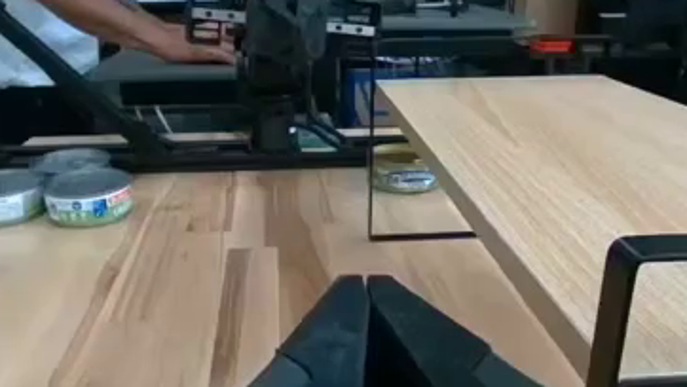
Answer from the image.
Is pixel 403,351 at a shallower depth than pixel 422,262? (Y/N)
Y

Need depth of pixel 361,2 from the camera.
592 mm

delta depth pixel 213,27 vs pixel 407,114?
183 mm

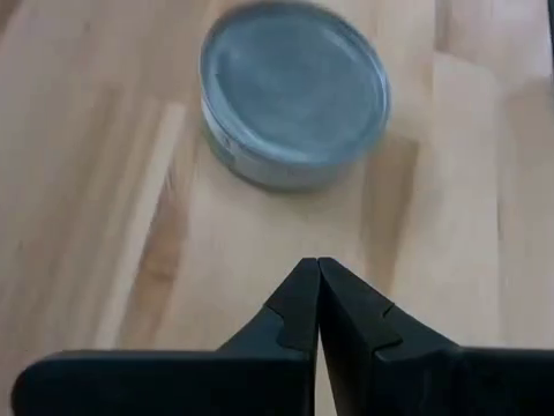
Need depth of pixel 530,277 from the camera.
198 mm

